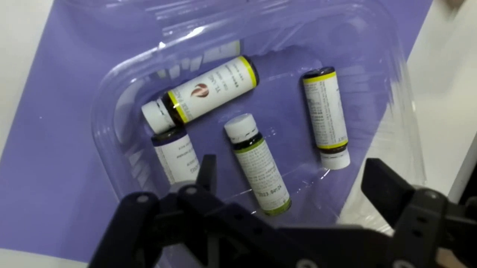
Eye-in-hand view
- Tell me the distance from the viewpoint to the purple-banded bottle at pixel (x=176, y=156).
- 18.1 cm
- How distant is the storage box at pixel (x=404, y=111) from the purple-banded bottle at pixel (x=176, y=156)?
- 20.9 cm
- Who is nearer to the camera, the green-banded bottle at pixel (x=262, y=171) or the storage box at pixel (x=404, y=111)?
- the green-banded bottle
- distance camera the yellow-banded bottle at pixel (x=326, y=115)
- 20.6 cm
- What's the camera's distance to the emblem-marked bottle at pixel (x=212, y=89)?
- 18.0 cm
